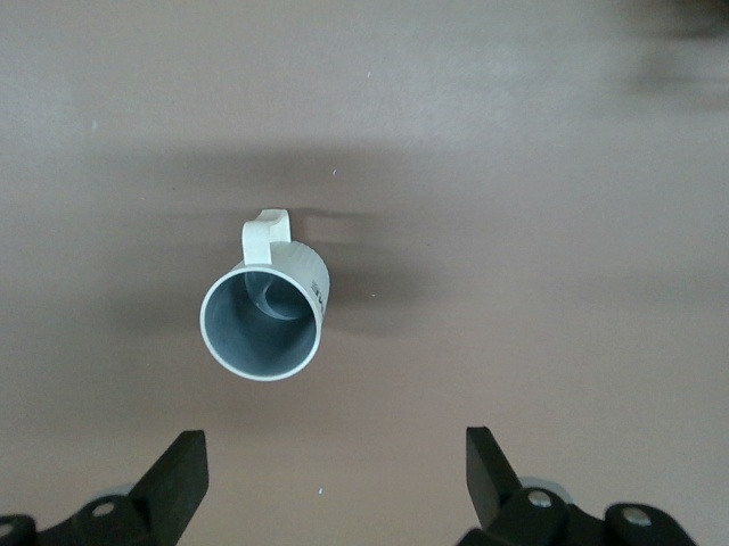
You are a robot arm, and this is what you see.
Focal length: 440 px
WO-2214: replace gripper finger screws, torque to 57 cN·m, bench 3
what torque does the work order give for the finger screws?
The work order gives 57 cN·m.
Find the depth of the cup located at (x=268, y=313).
Approximately 40.2 cm
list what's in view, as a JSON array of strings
["white mug", "two black gripper fingers", "plain light-colored surface"]
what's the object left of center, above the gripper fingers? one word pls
Mug
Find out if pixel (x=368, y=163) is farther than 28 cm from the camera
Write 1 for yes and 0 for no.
1
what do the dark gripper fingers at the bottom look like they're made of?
They look like black plastic with metal screws or pins.
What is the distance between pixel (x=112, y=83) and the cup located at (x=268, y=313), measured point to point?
Approximately 22.5 cm
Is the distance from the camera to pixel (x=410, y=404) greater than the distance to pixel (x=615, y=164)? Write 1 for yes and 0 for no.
1
